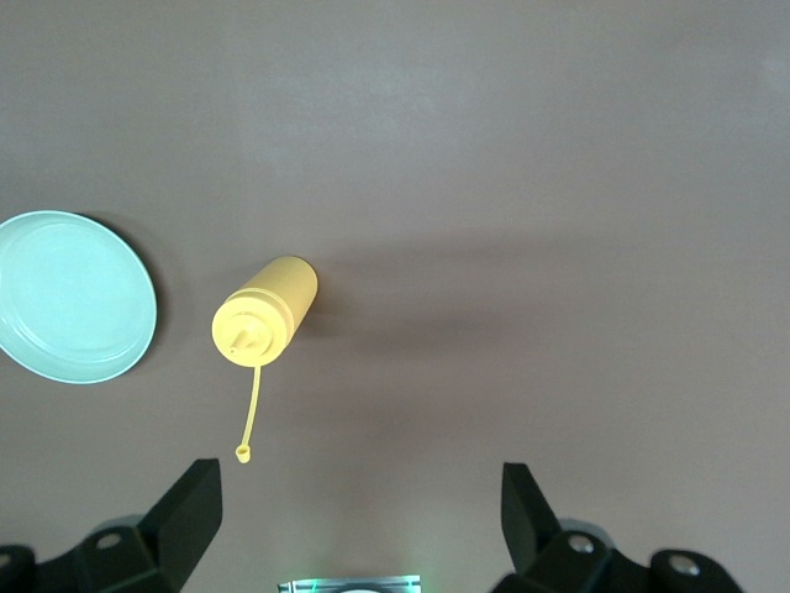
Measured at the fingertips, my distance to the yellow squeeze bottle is 0.242 metres.
